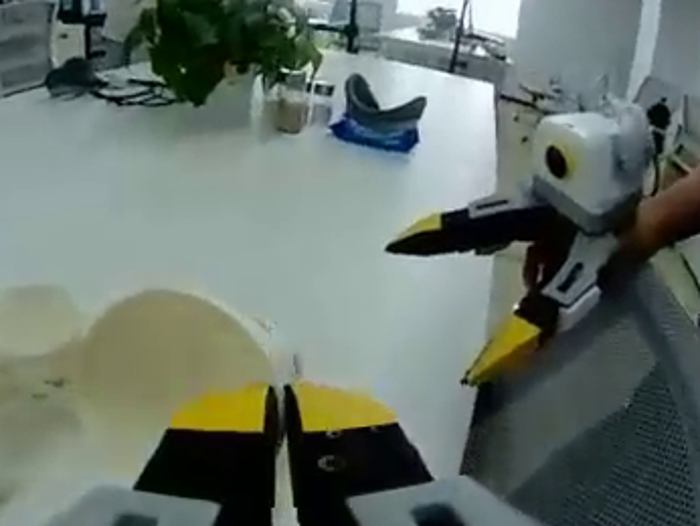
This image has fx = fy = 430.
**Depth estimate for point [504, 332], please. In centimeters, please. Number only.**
24.7

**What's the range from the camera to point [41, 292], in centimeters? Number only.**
24.9

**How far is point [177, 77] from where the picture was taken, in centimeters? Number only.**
72.2

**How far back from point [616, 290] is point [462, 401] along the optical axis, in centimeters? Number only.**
5.5

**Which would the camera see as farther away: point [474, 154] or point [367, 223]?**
point [474, 154]

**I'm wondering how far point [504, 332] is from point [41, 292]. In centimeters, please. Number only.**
31.1

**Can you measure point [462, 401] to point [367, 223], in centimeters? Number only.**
29.4

